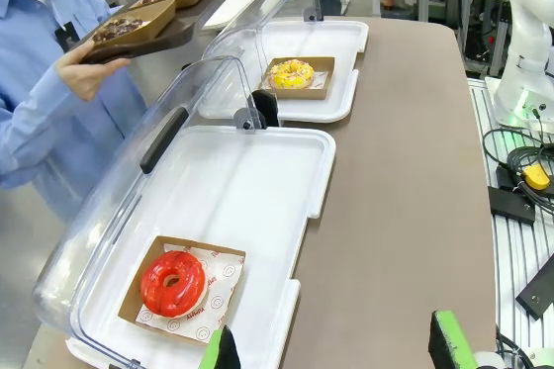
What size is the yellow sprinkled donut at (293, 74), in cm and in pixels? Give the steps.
Actual size ~ 9.0 cm
Edges: (269, 74), (313, 74)
Size in pixels = 313 - 269 = 44 px
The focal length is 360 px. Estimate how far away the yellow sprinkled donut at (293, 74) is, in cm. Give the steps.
Depth = focal length * actual size / size in pixels = 360 * 9.0 / 44 = 73.6 cm
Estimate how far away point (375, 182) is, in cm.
54.4
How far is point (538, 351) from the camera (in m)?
0.472
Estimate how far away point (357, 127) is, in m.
0.628
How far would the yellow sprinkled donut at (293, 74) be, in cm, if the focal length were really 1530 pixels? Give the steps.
Depth = focal length * actual size / size in pixels = 1530 * 9.0 / 44 = 313.0 cm
